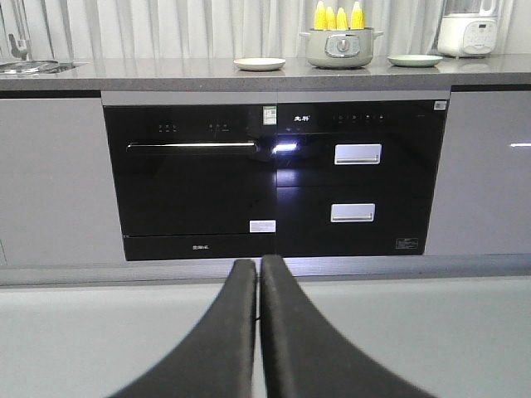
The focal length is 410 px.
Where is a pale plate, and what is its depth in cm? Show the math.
Location: (259, 63)
Endpoints: (235, 65), (284, 65)
Apparent size = 284 − 235 = 49 px
Actual size ≈ 17.6 cm
Distance = focal length × actual size ÷ apparent size = 410 × 17.6 ÷ 49 = 147.3 cm
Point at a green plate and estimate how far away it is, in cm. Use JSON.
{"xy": [414, 60], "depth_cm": 147.4}
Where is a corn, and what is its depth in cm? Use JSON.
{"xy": [338, 16], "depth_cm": 157.2}
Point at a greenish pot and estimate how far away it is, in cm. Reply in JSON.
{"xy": [340, 48], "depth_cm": 141.1}
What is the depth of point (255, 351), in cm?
9.9
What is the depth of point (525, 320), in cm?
142.7
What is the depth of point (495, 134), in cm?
144.0
